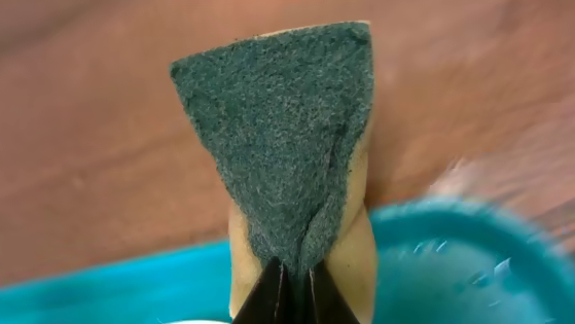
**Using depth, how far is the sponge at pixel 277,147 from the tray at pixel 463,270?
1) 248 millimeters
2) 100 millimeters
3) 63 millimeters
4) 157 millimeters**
2) 100 millimeters

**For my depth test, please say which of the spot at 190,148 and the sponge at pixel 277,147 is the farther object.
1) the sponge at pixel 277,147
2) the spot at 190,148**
2) the spot at 190,148

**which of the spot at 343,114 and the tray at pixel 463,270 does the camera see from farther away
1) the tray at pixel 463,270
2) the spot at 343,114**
1) the tray at pixel 463,270

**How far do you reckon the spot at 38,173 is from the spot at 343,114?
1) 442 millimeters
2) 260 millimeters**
2) 260 millimeters

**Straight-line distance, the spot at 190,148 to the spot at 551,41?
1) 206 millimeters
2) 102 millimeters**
1) 206 millimeters

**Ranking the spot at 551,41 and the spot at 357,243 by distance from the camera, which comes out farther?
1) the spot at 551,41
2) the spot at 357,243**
1) the spot at 551,41

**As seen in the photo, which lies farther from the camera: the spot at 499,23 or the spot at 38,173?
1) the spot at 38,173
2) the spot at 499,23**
1) the spot at 38,173

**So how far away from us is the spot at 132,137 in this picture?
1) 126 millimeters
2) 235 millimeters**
2) 235 millimeters

